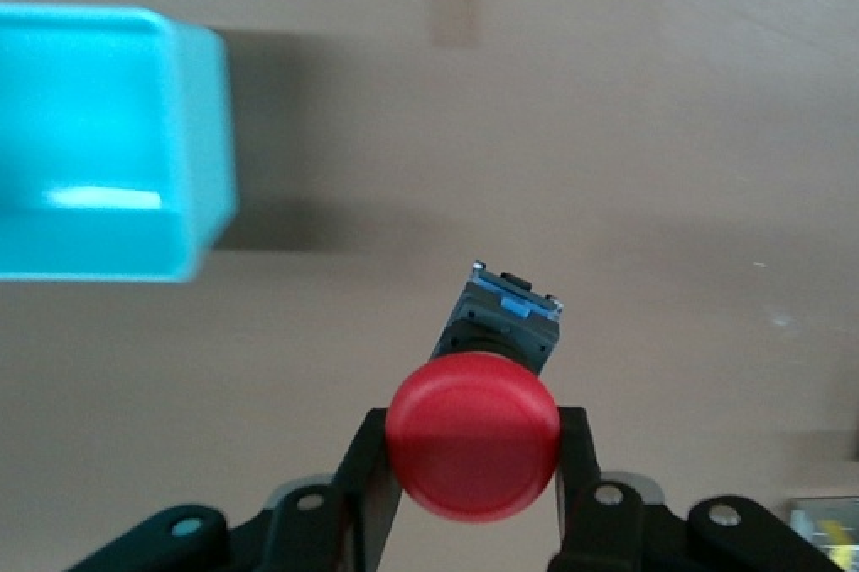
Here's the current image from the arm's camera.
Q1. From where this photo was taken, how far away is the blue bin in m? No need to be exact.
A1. about 0.33 m

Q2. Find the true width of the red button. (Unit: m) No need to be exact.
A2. about 0.04 m

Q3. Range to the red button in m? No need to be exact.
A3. about 0.14 m

